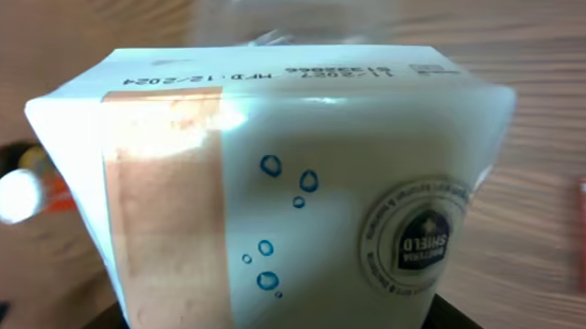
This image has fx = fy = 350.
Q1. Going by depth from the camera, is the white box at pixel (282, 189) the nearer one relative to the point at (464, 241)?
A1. Yep.

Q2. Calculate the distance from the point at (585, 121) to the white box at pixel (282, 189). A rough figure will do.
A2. 33 centimetres.

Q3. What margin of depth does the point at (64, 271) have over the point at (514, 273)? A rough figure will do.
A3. 10 centimetres.

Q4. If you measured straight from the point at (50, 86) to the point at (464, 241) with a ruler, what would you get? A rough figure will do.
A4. 47 centimetres.

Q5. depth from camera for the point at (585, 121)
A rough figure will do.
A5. 28 centimetres.

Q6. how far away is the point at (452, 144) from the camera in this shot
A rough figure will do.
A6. 5 centimetres.

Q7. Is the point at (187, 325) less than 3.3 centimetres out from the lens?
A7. Nope.

